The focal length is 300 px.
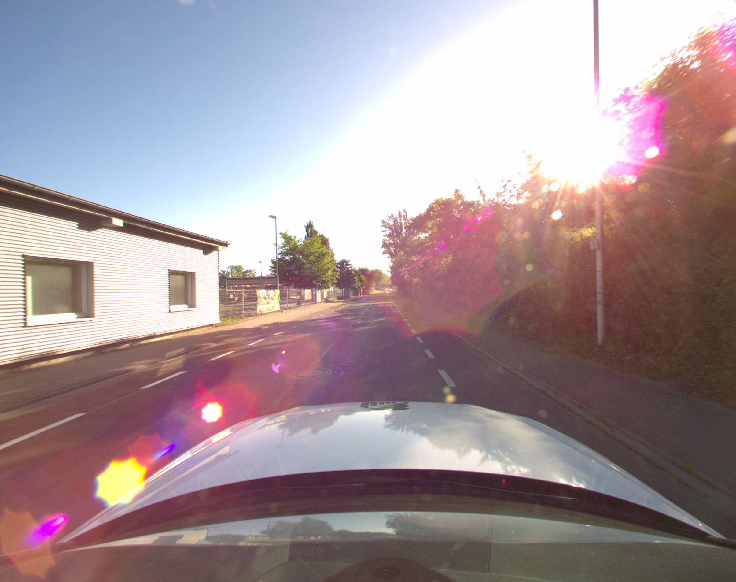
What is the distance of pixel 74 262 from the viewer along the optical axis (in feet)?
25.4

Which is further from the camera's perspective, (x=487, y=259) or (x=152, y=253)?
(x=487, y=259)

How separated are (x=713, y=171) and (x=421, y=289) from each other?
3122 centimetres

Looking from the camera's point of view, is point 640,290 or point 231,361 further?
point 231,361

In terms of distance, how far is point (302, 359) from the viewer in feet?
21.3

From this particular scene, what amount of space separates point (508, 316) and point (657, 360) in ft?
20.1

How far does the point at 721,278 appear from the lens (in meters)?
3.71

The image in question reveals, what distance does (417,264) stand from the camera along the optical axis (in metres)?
22.3

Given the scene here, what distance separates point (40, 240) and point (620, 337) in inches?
483

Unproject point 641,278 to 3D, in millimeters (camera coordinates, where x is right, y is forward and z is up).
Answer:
(4790, 4958, 219)

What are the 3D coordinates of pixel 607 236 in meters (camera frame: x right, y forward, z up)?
(5.21, 6.17, 1.16)

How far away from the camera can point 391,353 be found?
22.8 feet

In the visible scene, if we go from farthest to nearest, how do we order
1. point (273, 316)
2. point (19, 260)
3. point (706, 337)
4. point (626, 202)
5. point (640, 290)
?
1. point (273, 316)
2. point (19, 260)
3. point (626, 202)
4. point (640, 290)
5. point (706, 337)

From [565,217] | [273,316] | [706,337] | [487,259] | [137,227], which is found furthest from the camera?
[273,316]

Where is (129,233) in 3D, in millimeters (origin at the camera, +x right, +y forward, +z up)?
(-7074, 9169, 1690)

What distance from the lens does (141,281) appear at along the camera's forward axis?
955 centimetres

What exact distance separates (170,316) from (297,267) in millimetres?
18889

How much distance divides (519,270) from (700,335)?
4879 millimetres

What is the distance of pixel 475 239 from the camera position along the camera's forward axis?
14969 millimetres

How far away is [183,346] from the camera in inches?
355

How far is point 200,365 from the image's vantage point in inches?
255

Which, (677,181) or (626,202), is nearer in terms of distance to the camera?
(677,181)

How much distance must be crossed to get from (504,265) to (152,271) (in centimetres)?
1239
